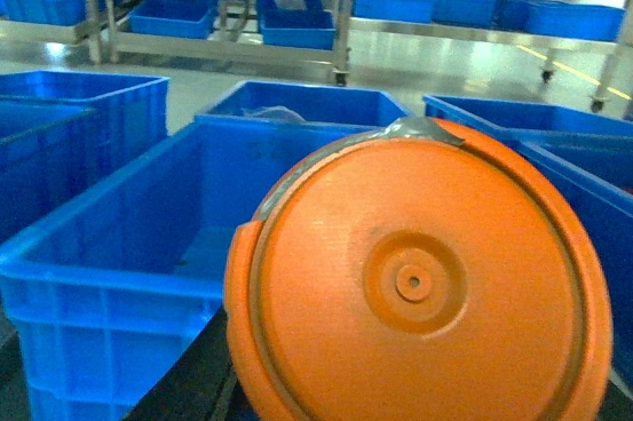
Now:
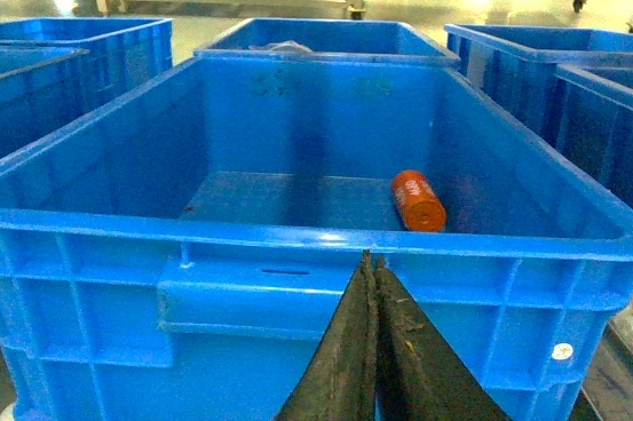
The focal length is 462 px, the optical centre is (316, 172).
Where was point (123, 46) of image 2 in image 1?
[123, 104]
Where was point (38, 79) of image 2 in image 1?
[50, 137]
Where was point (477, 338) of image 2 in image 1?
hidden
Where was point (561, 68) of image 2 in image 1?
[523, 144]
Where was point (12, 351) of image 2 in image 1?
[38, 391]
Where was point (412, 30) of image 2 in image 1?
[393, 100]
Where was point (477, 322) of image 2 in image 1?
hidden
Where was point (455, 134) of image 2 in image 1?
hidden
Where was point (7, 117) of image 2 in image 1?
[21, 171]
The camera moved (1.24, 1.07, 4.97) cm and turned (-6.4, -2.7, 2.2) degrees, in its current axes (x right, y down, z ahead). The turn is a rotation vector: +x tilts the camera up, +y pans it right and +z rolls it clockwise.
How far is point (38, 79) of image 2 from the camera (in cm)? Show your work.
In image 1: (50, 137)
Lens distortion: small
Without the rotation = (50, 137) rotated by (6.4, 2.7, -2.2) degrees = (73, 96)
Shift in x = 73 − 38 = 35 px
Pixels from centre = 73 − 316 = -243 px
Depth = (focal length × move right − pixels from centre × move ahead) / shift = (462 × 1.24 − (-243) × 4.97) / 35 = (572.88 − (-1207.71)) / 35 = 1780.59 / 35 = 50.9 cm
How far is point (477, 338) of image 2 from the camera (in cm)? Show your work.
In image 1: hidden, so can't triangulate
Depth ≈ 21.5 cm
